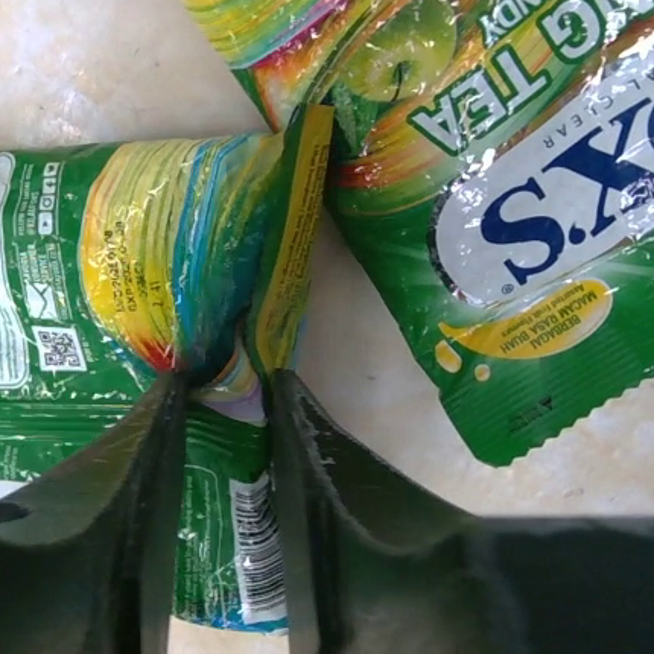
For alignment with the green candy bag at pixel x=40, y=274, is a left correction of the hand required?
yes
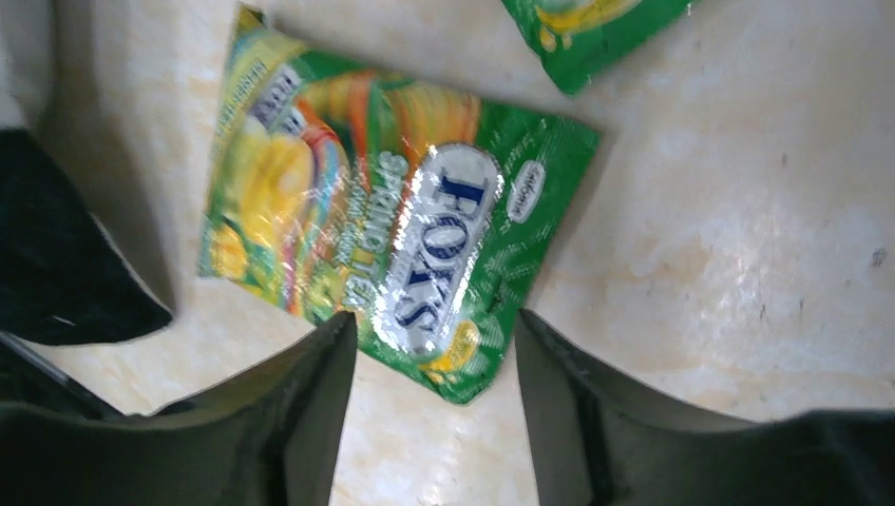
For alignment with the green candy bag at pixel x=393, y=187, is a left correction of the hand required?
yes
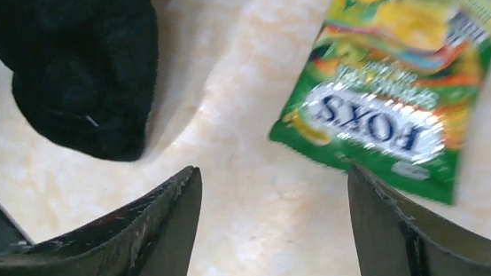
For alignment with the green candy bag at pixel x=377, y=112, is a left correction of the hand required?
no
